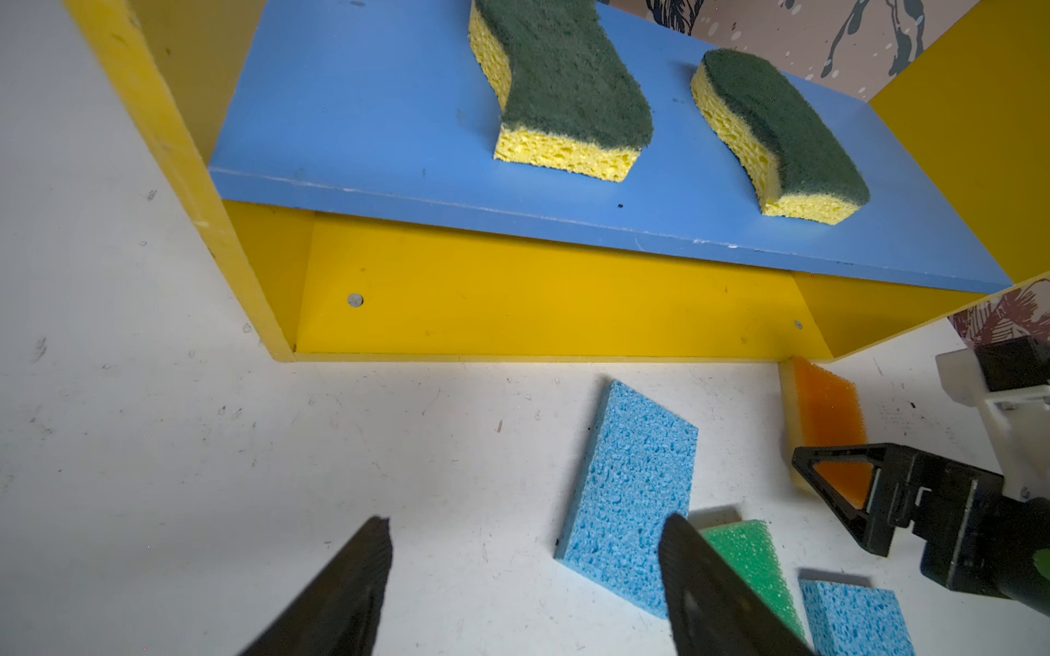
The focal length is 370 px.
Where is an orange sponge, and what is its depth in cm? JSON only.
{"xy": [822, 406], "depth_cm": 33.5}
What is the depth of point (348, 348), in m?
0.232
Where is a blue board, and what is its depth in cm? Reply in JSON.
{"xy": [362, 126], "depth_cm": 13.8}
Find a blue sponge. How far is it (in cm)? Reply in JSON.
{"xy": [636, 476], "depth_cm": 25.0}
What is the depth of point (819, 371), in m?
0.353
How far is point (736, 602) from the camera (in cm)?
6.6
